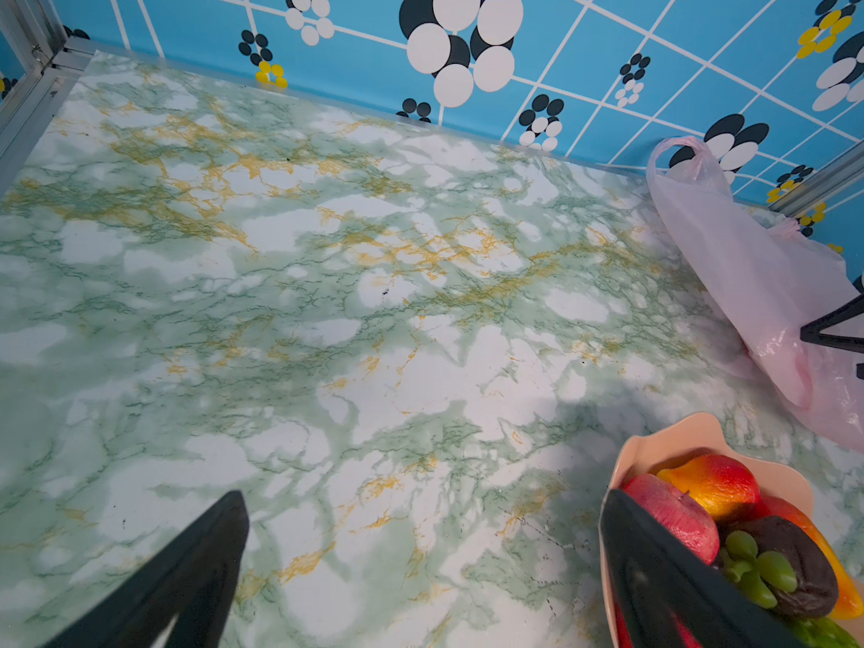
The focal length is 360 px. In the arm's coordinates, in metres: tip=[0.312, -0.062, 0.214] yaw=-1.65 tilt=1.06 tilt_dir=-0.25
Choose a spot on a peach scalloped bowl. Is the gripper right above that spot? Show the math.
Peach scalloped bowl: at (693, 437)
Spot straight below the gripper: (337, 534)
Offset right in the image ~ 0.296 m
Offset up in the image ~ 0.068 m
Image right, in the arm's axes = (cos(yaw), sin(yaw)) = (cos(-1.65), sin(-1.65)) = (-0.079, -0.997)
Image up, in the arm's axes = (-sin(yaw), cos(yaw)) = (0.997, -0.079)
Move = offset right * image right + offset up * image up = 0.296 * (-0.079, -0.997) + 0.068 * (0.997, -0.079) = (0.044, -0.300) m
Goal = tip + move = (0.312, -0.062) + (0.044, -0.300) = (0.356, -0.362) m
Distance to move = sqrt(0.044**2 + (-0.300)**2) = 0.303 m
Lined up (within 0.02 m)? 0.303 >= 0.02, so no
